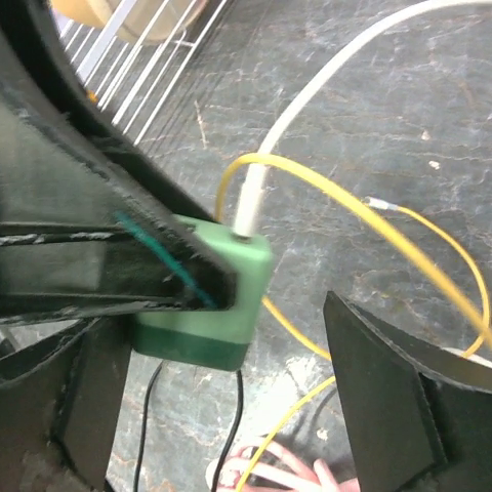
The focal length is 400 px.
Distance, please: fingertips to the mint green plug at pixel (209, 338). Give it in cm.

2.3 cm

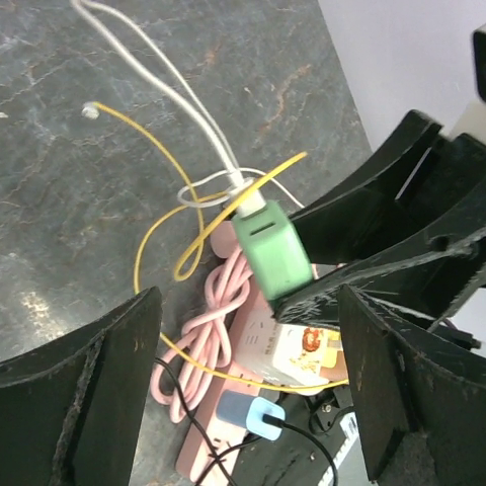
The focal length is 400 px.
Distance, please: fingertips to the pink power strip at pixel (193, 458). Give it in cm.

24.5 cm

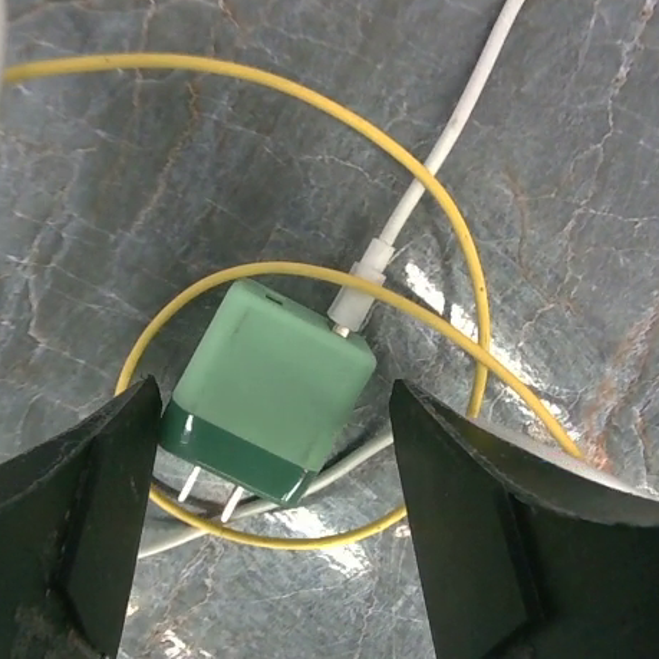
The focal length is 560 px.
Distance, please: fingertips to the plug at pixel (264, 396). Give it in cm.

2.2 cm

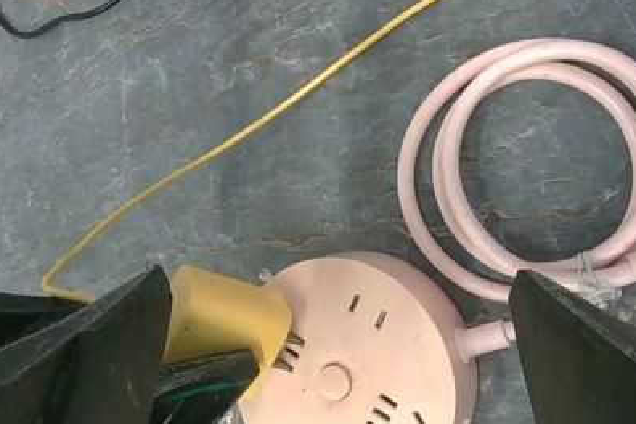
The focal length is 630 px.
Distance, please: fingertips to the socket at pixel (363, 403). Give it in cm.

11.4 cm

